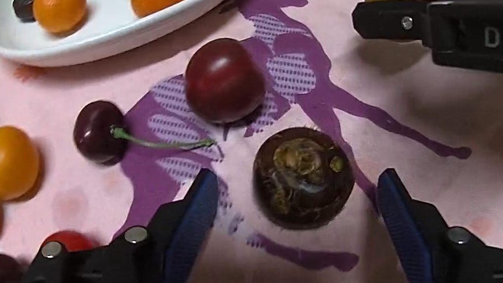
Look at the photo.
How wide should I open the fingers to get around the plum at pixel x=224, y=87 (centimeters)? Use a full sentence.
The plum at pixel x=224, y=87 has a width of 3.6 centimeters.
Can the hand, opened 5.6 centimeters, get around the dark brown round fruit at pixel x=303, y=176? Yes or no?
Yes.
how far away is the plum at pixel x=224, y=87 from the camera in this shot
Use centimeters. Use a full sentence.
The distance from the camera to the plum at pixel x=224, y=87 is 12.9 centimeters.
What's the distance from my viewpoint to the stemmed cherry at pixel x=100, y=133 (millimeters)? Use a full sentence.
The camera is separated from the stemmed cherry at pixel x=100, y=133 by 117 millimeters.
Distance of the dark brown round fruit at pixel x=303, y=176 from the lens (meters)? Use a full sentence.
The dark brown round fruit at pixel x=303, y=176 has a depth from the camera of 0.113 meters.
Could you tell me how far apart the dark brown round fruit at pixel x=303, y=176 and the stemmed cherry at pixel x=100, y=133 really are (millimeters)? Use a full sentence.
Taking depth into account, the dark brown round fruit at pixel x=303, y=176 and the stemmed cherry at pixel x=100, y=133 are 92 millimeters apart.
